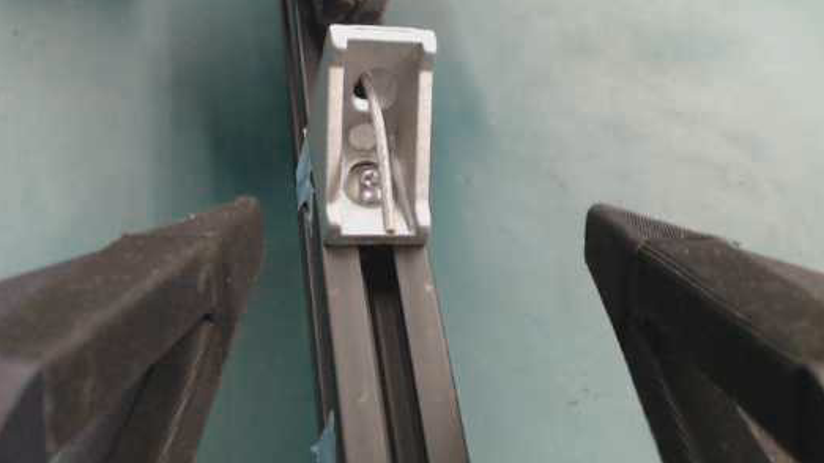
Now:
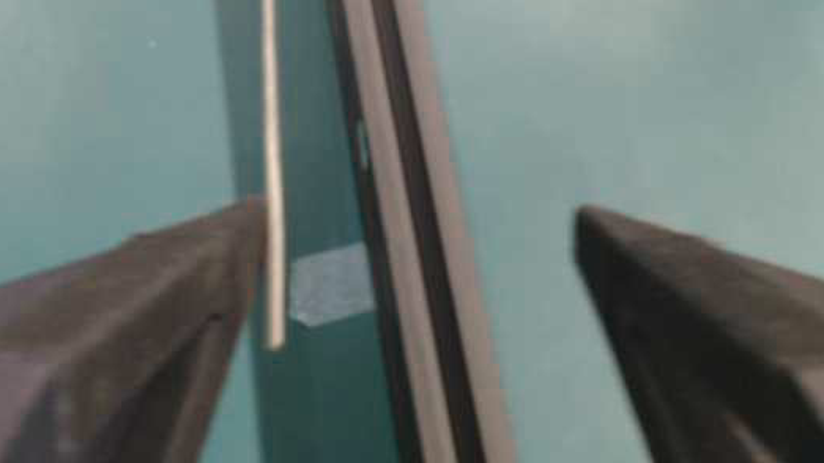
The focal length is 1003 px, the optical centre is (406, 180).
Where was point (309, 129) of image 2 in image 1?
out of view
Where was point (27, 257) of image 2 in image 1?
out of view
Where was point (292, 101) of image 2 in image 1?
out of view
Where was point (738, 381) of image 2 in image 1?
on the gripper
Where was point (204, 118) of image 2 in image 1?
out of view
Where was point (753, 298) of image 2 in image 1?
on the gripper
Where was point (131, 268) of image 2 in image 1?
on the gripper
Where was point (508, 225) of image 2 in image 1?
out of view
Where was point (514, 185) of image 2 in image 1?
out of view
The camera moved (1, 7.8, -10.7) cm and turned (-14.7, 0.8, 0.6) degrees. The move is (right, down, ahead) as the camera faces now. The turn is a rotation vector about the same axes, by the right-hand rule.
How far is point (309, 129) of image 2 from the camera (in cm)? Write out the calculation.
Match in image 1: out of view, so can't triangulate
Depth by eye ~ 27.0 cm
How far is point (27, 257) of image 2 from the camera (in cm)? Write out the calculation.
Match in image 1: out of view, so can't triangulate
Depth by eye ~ 23.9 cm
